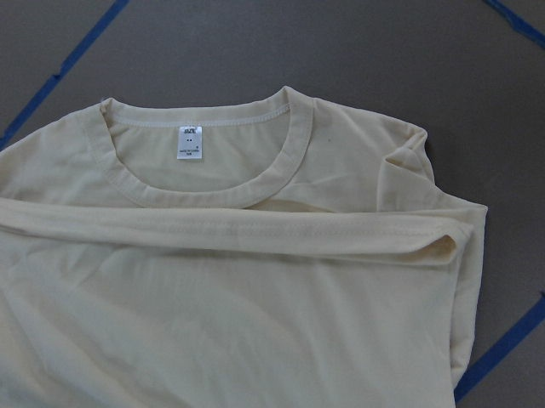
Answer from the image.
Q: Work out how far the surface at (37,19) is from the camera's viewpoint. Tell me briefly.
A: It's about 34.9 centimetres away.
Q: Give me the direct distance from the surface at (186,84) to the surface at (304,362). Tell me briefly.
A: It's about 23.2 centimetres.
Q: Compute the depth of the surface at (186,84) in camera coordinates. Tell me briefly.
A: Roughly 31.9 centimetres.
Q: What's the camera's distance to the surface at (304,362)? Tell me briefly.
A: It's 27.8 centimetres away.
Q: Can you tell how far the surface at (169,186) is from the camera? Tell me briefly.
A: It's about 31.3 centimetres away.
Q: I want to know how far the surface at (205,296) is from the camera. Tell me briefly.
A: That's 29.8 centimetres.
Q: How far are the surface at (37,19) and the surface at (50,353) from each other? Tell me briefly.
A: It comes to 28.9 centimetres.
